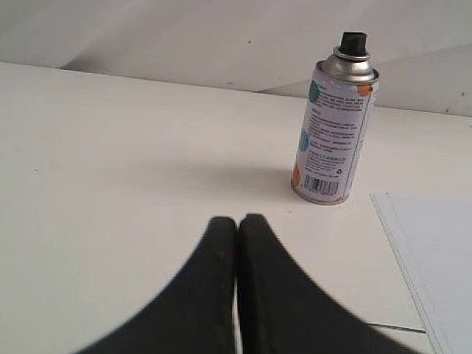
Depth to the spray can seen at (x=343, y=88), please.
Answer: Measured from the camera, the spray can seen at (x=343, y=88) is 42.7 cm away.
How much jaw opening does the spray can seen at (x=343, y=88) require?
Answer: The breadth of the spray can seen at (x=343, y=88) is about 5.7 cm.
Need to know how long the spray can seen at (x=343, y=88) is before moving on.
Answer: Measured along its longest side, the spray can seen at (x=343, y=88) is about 16.8 cm.
